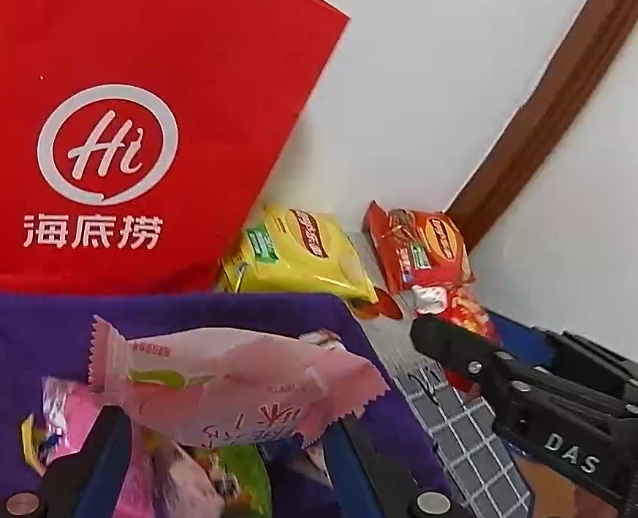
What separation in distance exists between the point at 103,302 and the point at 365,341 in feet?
0.773

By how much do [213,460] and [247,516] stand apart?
0.127ft

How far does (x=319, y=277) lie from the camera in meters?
0.446

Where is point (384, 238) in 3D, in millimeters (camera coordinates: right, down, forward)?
(85, -27, 576)

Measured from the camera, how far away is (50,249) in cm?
25.8

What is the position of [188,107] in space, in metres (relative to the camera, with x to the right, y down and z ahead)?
(-0.071, -0.088, 0.239)

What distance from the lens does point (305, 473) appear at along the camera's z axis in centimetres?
28.9

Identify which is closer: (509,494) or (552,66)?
(509,494)

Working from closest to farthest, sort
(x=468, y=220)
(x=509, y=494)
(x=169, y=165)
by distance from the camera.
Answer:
1. (x=169, y=165)
2. (x=509, y=494)
3. (x=468, y=220)

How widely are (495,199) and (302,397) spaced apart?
644 mm

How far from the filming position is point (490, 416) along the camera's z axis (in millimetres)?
465

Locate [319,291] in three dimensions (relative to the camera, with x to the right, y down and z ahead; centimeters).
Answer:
(0.1, 3.3, 44.9)

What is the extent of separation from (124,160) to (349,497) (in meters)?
0.226

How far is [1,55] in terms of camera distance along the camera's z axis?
15.8 cm

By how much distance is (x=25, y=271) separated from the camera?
258mm

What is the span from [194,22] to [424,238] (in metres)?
0.465

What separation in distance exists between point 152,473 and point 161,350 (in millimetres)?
145

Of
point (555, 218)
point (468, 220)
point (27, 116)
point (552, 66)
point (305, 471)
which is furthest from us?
point (468, 220)

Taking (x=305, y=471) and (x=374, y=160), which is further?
(x=374, y=160)

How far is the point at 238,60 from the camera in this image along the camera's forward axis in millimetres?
231

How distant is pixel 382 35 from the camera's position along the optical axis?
0.401m

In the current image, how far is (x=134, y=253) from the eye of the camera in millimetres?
297
